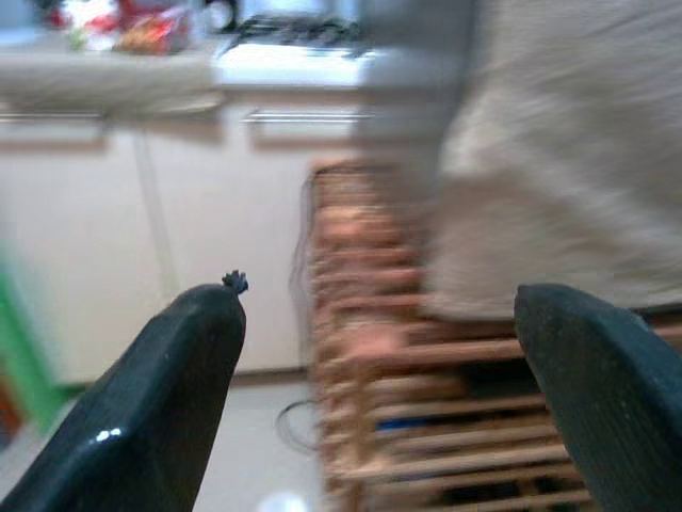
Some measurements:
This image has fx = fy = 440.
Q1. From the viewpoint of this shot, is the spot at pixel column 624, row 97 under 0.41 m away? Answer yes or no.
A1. yes

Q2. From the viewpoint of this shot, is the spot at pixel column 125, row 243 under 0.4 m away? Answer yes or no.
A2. no

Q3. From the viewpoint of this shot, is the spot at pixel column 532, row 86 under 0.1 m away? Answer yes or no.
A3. no

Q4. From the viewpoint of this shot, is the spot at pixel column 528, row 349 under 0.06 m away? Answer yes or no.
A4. no

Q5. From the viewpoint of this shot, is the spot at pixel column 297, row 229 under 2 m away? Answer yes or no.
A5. yes

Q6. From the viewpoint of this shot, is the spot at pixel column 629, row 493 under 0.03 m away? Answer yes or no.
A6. no

